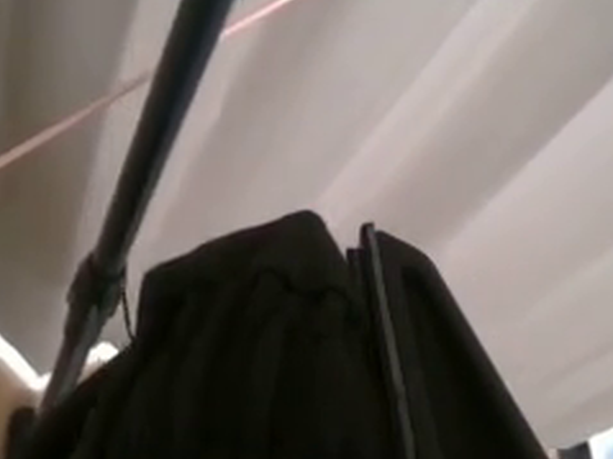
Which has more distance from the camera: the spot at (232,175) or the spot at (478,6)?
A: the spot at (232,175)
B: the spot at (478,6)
A
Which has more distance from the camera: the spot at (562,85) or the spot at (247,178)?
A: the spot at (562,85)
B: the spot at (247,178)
B
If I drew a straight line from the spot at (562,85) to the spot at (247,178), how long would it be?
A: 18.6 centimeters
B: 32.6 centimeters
B
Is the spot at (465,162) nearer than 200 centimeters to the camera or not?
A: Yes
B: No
A
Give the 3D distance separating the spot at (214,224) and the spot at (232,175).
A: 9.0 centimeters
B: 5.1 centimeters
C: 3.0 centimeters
A
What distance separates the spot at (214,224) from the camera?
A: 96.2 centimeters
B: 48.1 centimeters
A
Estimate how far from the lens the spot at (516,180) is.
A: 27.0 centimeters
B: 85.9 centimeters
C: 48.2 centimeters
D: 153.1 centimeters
B
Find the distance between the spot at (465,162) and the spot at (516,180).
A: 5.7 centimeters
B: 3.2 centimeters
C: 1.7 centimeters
A
